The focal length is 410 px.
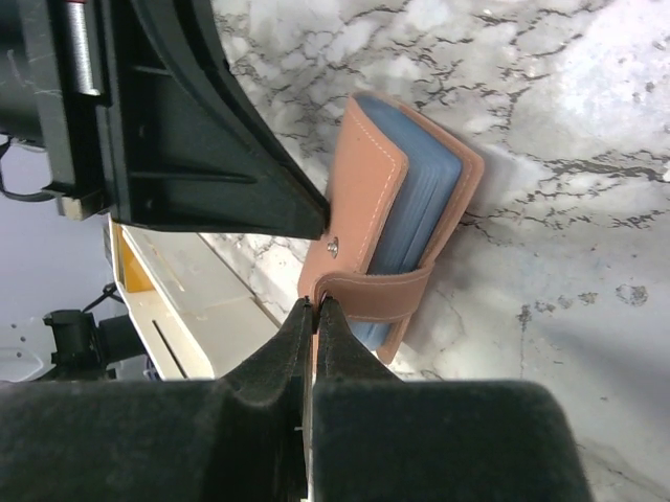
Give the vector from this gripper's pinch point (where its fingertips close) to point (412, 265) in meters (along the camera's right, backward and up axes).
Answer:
(0.034, -0.007, 0.015)

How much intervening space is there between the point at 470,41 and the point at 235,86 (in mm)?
97

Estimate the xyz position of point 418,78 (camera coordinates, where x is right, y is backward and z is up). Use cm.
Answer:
(3.3, -17.0, 7.3)

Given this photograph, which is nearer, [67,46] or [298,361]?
[298,361]

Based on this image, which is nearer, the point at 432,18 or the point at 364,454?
the point at 364,454

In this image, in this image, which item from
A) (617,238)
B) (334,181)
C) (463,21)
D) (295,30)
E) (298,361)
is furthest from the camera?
(295,30)

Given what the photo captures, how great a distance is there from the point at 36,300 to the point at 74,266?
0.093m

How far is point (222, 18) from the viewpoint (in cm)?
28.9

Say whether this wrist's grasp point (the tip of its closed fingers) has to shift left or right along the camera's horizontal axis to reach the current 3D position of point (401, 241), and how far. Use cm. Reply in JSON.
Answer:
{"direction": "right", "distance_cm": 2.9}

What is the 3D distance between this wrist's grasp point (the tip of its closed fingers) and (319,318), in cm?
1.8

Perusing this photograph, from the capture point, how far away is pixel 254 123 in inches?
6.82

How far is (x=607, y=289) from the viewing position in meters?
0.127

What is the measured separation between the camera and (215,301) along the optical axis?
0.301 metres

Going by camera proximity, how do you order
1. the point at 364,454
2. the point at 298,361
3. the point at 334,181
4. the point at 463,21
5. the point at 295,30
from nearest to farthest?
the point at 364,454 → the point at 298,361 → the point at 463,21 → the point at 334,181 → the point at 295,30

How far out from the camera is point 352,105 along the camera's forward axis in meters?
0.172

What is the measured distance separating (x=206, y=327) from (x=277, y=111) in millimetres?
147

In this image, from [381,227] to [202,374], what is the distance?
10.29 inches

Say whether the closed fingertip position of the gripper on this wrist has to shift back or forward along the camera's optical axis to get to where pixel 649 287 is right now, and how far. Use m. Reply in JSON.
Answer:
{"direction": "back", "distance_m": 0.030}

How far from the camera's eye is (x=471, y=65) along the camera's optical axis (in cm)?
15.0

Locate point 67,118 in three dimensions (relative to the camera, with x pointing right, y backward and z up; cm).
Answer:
(-9.6, -14.4, 4.8)

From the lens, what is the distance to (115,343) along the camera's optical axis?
55.2cm

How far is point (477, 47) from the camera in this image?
0.147m

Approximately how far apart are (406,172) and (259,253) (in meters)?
0.192

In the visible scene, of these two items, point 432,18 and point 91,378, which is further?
point 91,378

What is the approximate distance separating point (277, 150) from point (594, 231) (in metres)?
0.123

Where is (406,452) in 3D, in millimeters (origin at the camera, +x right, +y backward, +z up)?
(5, -30, -14)

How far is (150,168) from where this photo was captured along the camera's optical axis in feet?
0.533
